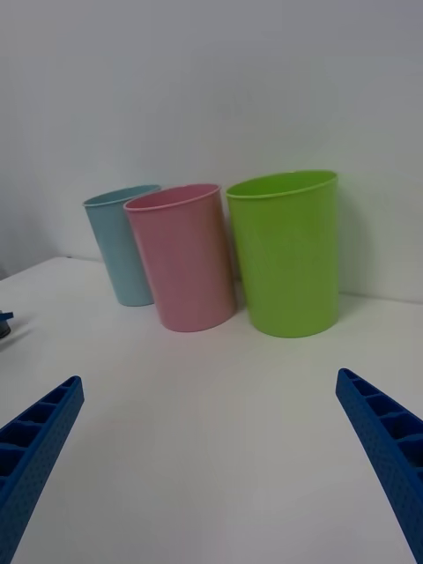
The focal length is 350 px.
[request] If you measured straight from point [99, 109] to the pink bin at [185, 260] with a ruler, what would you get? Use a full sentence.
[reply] A straight line from point [99, 109] to the pink bin at [185, 260] would be 43.0cm long.
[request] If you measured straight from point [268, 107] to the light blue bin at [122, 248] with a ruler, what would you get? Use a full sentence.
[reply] A straight line from point [268, 107] to the light blue bin at [122, 248] would be 34.9cm long.
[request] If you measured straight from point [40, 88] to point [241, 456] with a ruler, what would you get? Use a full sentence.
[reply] A straight line from point [40, 88] to point [241, 456] would be 88.0cm long.
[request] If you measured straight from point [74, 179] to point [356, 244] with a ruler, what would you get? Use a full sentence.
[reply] A straight line from point [74, 179] to point [356, 244] would be 71.7cm long.
